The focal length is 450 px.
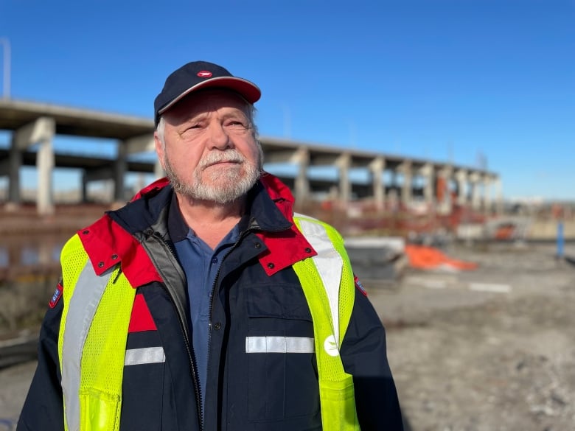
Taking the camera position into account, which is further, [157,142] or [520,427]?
[520,427]

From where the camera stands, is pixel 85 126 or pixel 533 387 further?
pixel 85 126

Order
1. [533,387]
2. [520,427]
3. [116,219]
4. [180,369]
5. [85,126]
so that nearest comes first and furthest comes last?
[180,369] < [116,219] < [520,427] < [533,387] < [85,126]

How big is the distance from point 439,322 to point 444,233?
15.8m

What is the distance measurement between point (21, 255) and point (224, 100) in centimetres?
864

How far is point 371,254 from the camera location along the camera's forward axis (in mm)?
11242

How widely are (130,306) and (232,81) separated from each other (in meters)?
1.01

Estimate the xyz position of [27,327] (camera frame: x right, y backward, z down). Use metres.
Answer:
(-3.57, -6.21, 1.54)

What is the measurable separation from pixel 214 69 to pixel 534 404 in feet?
15.0

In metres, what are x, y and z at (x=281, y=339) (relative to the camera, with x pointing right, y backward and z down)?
(-0.02, -1.70, 0.47)

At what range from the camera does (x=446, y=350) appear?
6277 millimetres

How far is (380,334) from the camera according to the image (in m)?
1.80

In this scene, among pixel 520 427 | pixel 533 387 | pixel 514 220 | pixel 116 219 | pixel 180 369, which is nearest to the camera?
pixel 180 369

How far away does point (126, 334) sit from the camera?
5.36 ft

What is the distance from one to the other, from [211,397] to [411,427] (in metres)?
3.14

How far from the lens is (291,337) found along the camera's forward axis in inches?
67.6

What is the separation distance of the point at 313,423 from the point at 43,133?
33.0 metres

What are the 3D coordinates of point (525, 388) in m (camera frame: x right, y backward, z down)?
(2.58, -4.91, 1.88)

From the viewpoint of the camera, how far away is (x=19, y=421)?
5.99 feet

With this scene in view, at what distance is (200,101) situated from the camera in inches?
79.2

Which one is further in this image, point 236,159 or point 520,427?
point 520,427

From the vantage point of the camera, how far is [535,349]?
20.5 feet

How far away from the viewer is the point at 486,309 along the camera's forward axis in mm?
8711
